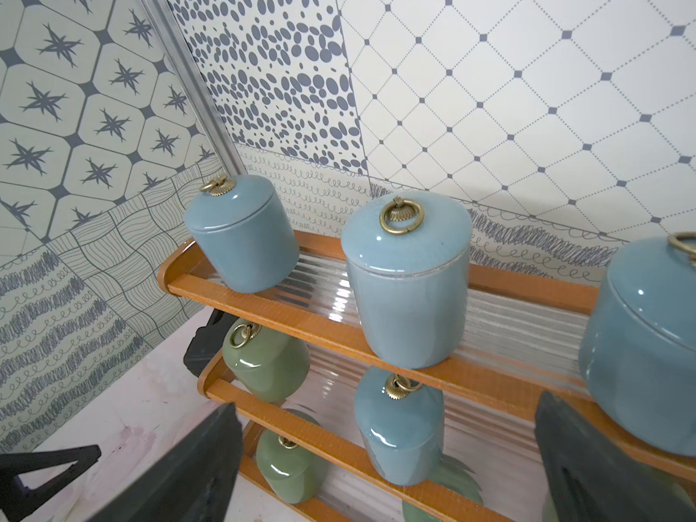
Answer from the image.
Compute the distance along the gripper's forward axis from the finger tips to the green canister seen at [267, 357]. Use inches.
6.4in in the pointing direction.
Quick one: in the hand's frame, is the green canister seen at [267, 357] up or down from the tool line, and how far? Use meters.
Move 0.144m down.
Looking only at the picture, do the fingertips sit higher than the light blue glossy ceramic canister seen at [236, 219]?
No.
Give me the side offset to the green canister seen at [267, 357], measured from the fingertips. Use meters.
Looks like 0.120m left.
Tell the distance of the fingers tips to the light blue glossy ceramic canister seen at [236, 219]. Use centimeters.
The gap is 19.5cm.
